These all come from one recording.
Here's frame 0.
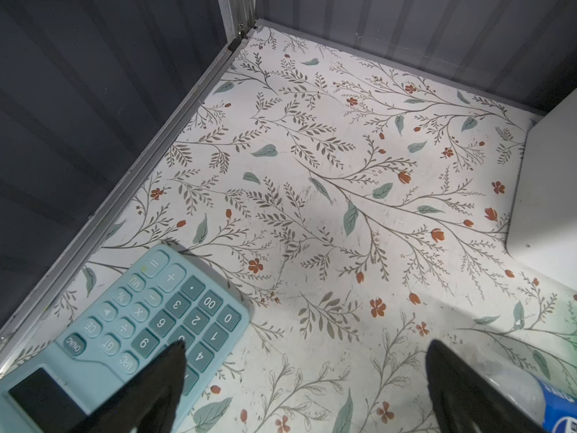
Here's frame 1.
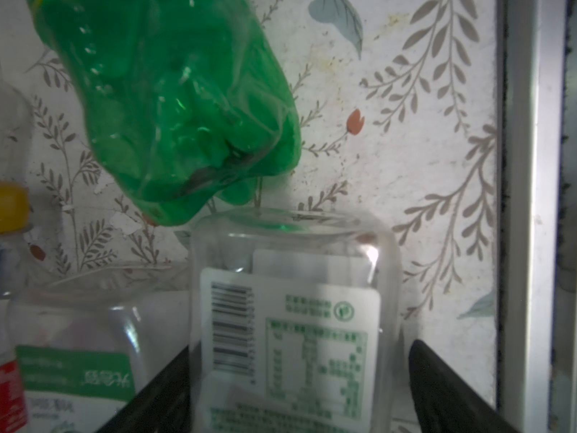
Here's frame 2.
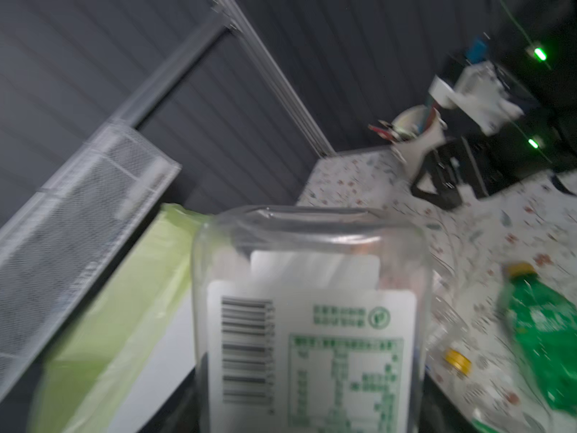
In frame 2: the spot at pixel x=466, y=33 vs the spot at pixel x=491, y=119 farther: the spot at pixel x=466, y=33
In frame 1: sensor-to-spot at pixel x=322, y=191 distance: 10.3cm
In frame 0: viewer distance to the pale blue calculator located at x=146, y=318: 21.4cm
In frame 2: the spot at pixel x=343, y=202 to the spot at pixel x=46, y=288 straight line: 58.3cm
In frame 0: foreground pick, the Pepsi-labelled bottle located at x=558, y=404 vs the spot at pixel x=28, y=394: the Pepsi-labelled bottle located at x=558, y=404
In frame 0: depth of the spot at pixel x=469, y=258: 24.9cm
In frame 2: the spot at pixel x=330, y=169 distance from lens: 76.2cm
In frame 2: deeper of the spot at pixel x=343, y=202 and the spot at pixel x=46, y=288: the spot at pixel x=343, y=202
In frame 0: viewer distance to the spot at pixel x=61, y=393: 18.7cm
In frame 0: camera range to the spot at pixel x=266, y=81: 35.0cm
